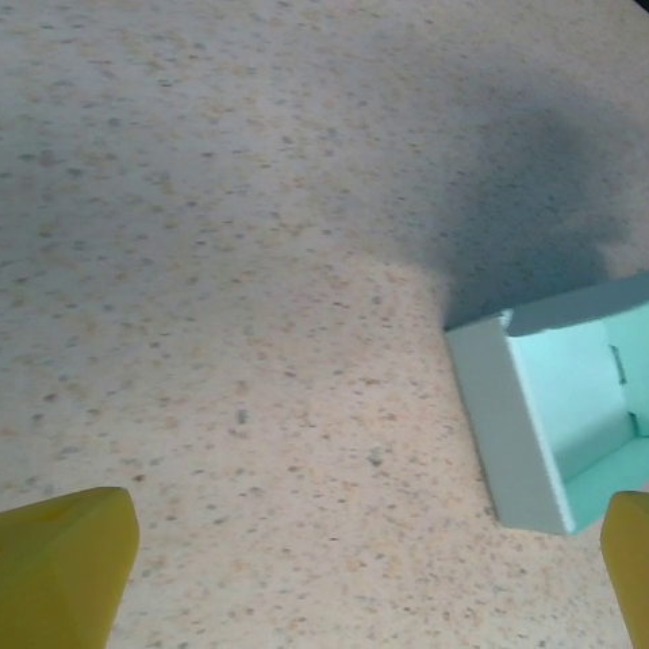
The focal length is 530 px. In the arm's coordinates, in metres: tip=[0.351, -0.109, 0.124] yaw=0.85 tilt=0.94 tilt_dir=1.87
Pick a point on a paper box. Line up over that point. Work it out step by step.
Paper box: pixel (584, 413)
Where the gripper would land: (178, 496)
Gap right in the picture ≈ 0.238 m
Gap up in the picture ≈ 0.046 m
Picture right, in the arm's axes = (cos(yaw), sin(yaw)) = (cos(0.85), sin(0.85)) = (0.660, 0.751)
Picture up, in the arm's axes = (-sin(yaw), cos(yaw)) = (-0.751, 0.660)
Move = gap right × picture right + gap up × picture up = 0.238 × (0.660, 0.751) + 0.046 × (-0.751, 0.660) = (0.123, 0.209) m
Goal = tip + move = (0.351, -0.109) + (0.123, 0.209) = (0.474, 0.100) m
Length of the move = √(0.123² + 0.209²) = 0.243 m
Lined up already (within 0.02 m)? 0.243 ≥ 0.02, so no
